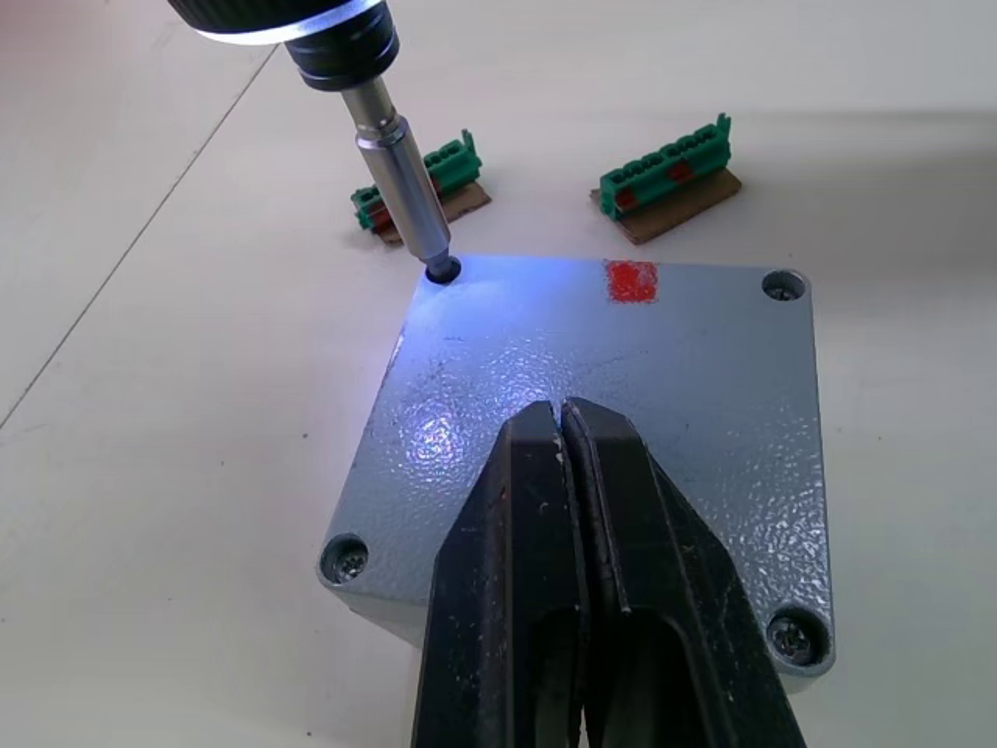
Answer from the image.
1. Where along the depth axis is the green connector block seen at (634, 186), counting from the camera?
~19.8 centimetres
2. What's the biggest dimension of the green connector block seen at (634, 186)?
~4.7 centimetres
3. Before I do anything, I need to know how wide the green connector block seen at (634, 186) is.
~1.4 centimetres
